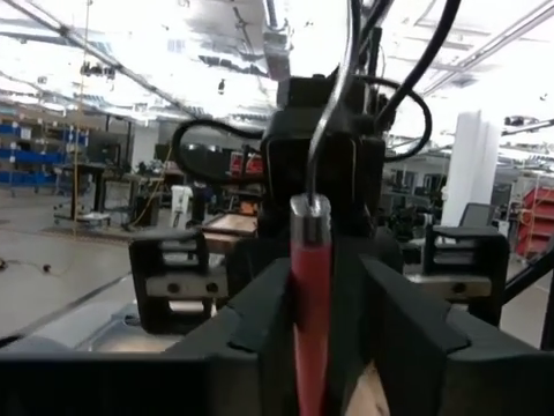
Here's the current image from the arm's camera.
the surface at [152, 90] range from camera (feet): 17.1
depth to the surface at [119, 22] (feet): 14.8
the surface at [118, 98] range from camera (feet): 17.3
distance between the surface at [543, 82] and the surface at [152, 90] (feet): 16.9
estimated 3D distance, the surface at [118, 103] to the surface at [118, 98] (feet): 0.2
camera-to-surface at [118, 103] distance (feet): 17.4
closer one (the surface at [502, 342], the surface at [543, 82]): surface at [502, 342]
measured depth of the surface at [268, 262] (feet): 0.5
